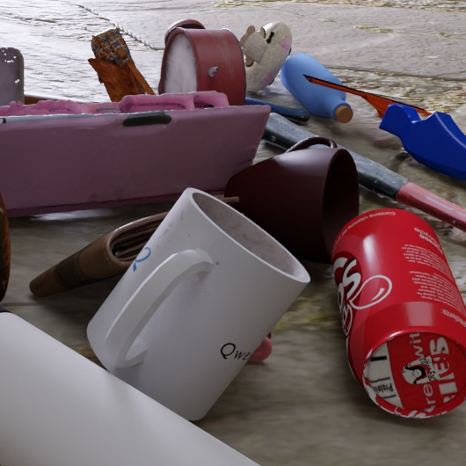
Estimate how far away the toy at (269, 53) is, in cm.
92.7
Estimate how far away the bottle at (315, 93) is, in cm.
89.8
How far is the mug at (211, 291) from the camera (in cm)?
43.3
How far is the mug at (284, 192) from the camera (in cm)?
63.1
